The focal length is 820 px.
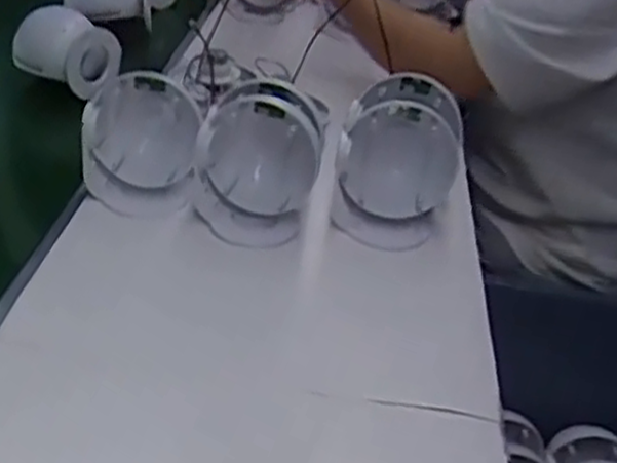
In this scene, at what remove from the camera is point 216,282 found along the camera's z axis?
2.373 feet

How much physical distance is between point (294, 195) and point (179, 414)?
22.3 cm

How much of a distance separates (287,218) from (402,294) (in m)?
0.13

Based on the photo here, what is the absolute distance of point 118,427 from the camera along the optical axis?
0.65m

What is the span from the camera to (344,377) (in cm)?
73.0

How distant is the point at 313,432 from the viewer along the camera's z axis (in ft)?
2.00

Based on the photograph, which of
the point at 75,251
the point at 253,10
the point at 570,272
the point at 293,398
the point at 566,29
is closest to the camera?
the point at 293,398

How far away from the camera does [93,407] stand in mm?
647

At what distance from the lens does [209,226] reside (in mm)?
760

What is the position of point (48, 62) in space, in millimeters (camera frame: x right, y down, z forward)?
(-311, -203, 969)

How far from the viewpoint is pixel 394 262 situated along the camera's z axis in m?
0.74

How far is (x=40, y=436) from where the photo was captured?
2.160 feet

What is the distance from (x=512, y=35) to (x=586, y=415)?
1.601ft

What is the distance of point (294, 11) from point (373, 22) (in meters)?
0.39

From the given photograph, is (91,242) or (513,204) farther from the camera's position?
(513,204)

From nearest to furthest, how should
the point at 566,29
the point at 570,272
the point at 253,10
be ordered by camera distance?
the point at 566,29 < the point at 570,272 < the point at 253,10

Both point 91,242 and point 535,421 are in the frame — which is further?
point 535,421

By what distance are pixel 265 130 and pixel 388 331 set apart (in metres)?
0.21

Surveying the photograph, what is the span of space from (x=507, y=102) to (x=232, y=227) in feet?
1.20

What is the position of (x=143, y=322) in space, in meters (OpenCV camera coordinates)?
(-0.139, 0.077, 0.678)

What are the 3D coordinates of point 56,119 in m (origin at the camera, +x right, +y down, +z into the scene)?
(-0.323, -0.144, 1.037)

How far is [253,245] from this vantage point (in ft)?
2.44
